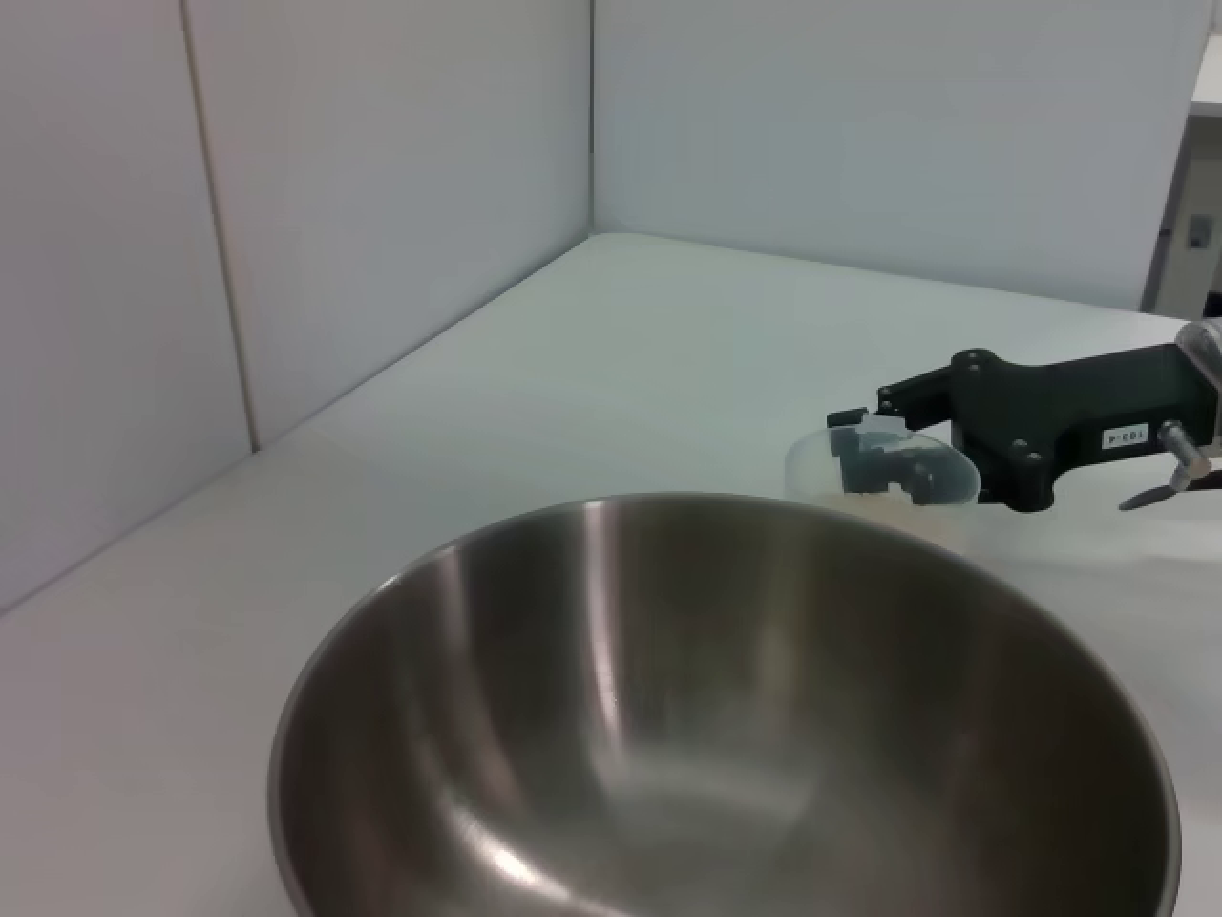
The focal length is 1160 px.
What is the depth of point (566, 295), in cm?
78.5
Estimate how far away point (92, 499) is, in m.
0.511
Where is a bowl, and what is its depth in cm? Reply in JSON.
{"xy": [726, 726], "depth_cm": 40.5}
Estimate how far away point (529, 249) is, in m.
0.813
